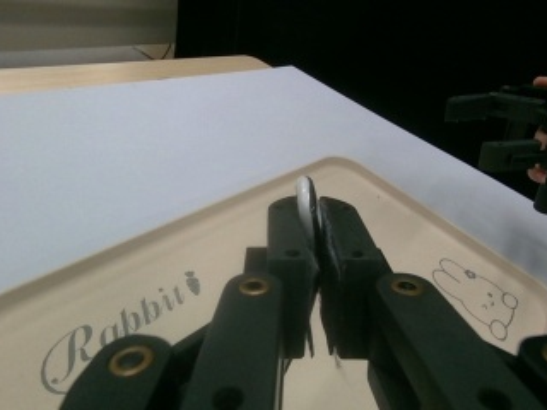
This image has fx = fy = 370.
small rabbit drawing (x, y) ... (x=479, y=291)
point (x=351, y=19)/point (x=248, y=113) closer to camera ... point (x=248, y=113)
